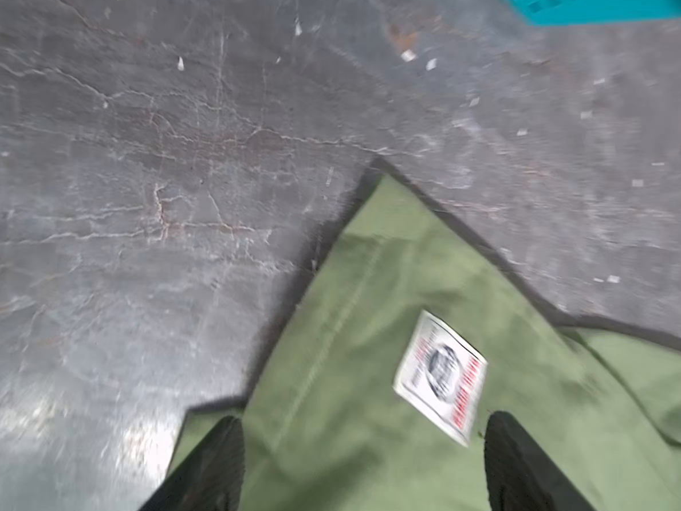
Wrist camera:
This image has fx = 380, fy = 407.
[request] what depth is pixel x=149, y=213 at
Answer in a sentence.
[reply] Looking through the camera, pixel x=149, y=213 is about 16.5 centimeters away.
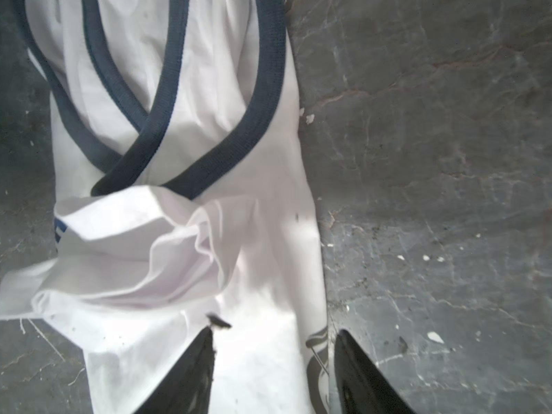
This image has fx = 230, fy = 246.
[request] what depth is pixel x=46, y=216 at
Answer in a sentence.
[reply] Looking through the camera, pixel x=46, y=216 is about 20.7 centimeters away.
